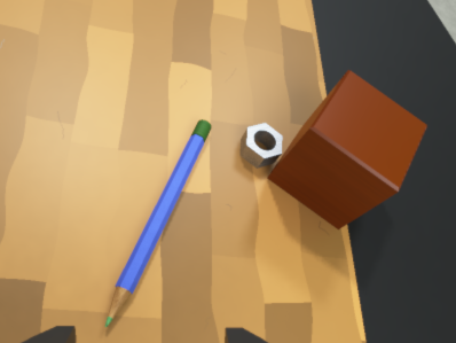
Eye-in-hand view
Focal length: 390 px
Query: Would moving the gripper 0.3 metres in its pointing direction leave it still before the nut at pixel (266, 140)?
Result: No
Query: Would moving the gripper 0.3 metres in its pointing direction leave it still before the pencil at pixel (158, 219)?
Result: No
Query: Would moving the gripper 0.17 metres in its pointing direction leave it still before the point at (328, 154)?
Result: No
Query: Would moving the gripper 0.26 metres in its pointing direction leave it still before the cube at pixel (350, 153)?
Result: No
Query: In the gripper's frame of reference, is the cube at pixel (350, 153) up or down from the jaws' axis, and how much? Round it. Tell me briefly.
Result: Estimate: 0.04 metres up.
